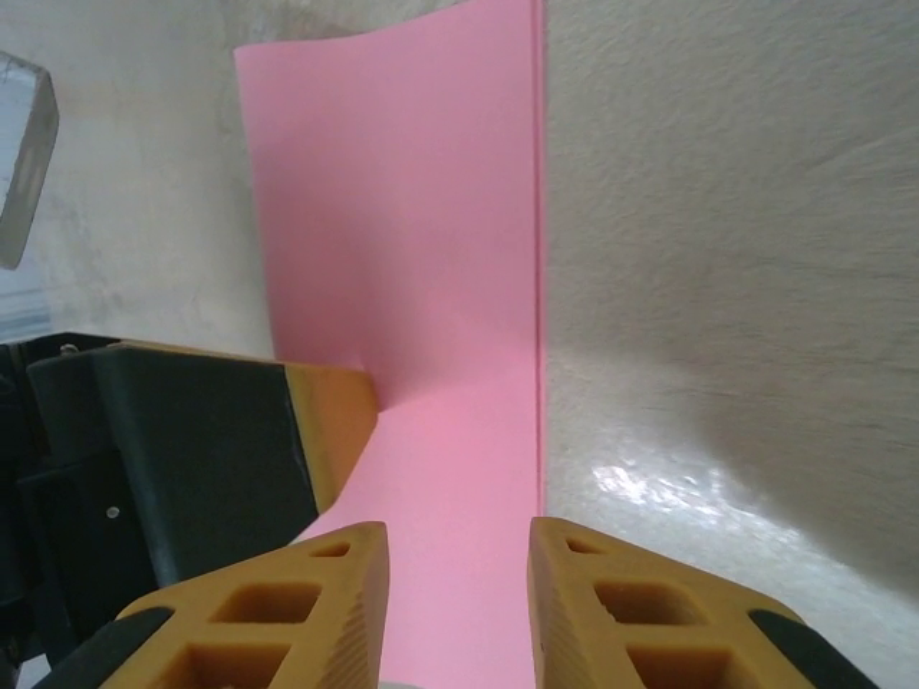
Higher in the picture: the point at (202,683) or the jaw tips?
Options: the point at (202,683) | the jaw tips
the jaw tips
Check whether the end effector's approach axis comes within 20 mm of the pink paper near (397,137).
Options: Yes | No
No
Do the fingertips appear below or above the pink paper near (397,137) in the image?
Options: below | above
below
